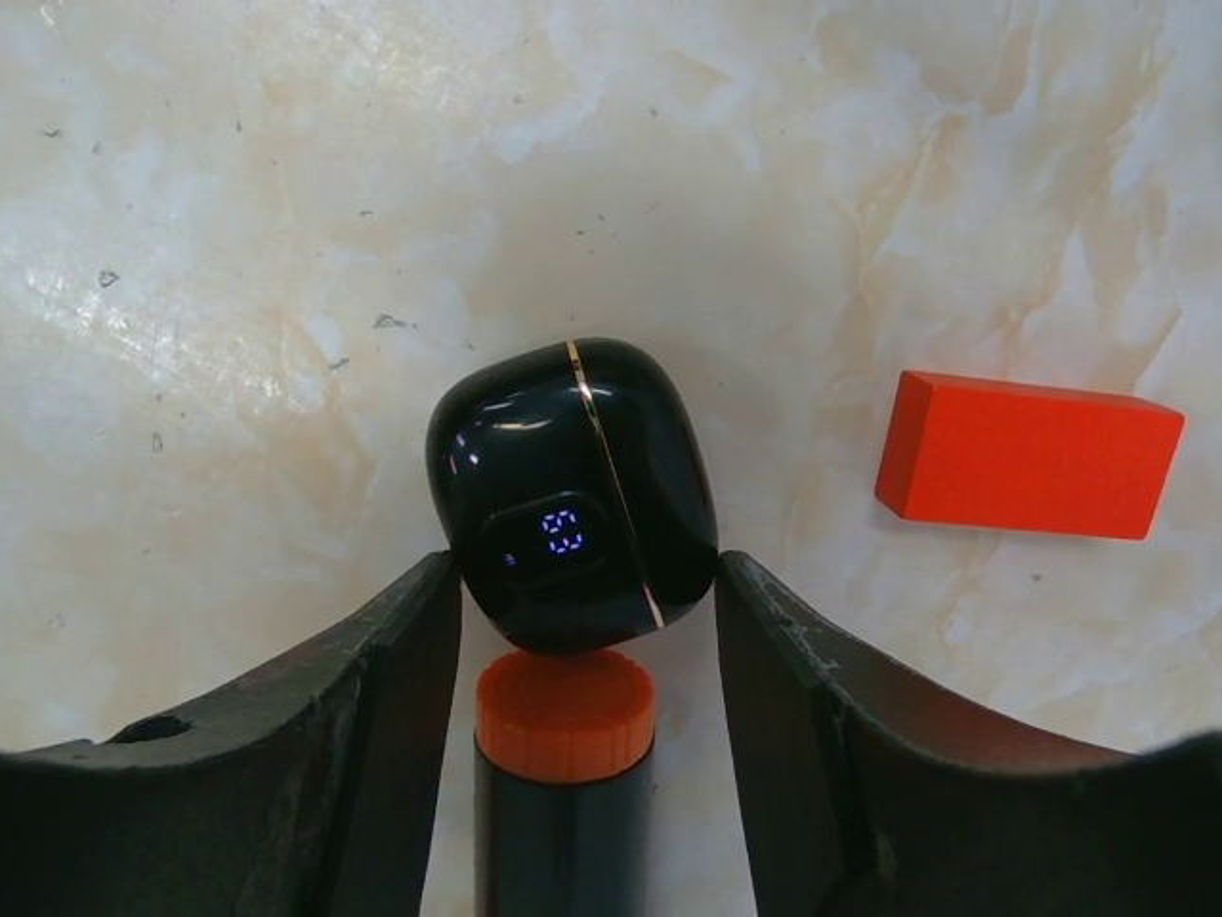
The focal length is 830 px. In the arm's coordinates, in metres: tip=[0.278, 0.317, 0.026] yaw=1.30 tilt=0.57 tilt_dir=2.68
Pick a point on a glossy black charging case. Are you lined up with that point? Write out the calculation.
Glossy black charging case: pixel (566, 469)
Spot straight below the gripper: (587, 578)
Error right in the image ≈ -0.005 m
Error up in the image ≈ 0.026 m
Image right, in the arm's axes = (cos(yaw), sin(yaw)) = (cos(1.30), sin(1.30)) = (0.267, 0.964)
Image up, in the arm's axes = (-sin(yaw), cos(yaw)) = (-0.964, 0.267)
Move = error right · image right + error up · image up = -0.005 · (0.267, 0.964) + 0.026 · (-0.964, 0.267) = (-0.026, 0.002) m
Target = tip + move = (0.278, 0.317) + (-0.026, 0.002) = (0.252, 0.319) m
Length of the move = √((-0.026)² + 0.002²) = 0.026 m
Lined up (within 0.02 m)? 0.026 ≥ 0.02, so no
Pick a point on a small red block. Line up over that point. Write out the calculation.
Small red block: pixel (1011, 457)
Spot straight below the gripper: (587, 578)
Error right in the image ≈ 0.076 m
Error up in the image ≈ 0.022 m
Image right, in the arm's axes = (cos(yaw), sin(yaw)) = (cos(1.30), sin(1.30)) = (0.267, 0.964)
Image up, in the arm's axes = (-sin(yaw), cos(yaw)) = (-0.964, 0.267)
Move = error right · image right + error up · image up = 0.076 · (0.267, 0.964) + 0.022 · (-0.964, 0.267) = (-0.001, 0.079) m
Target = tip + move = (0.278, 0.317) + (-0.001, 0.079) = (0.277, 0.396) m
Length of the move = √((-0.001)² + 0.079²) = 0.079 m
Lined up to begin with (within 0.02 m)? 0.079 ≥ 0.02, so no
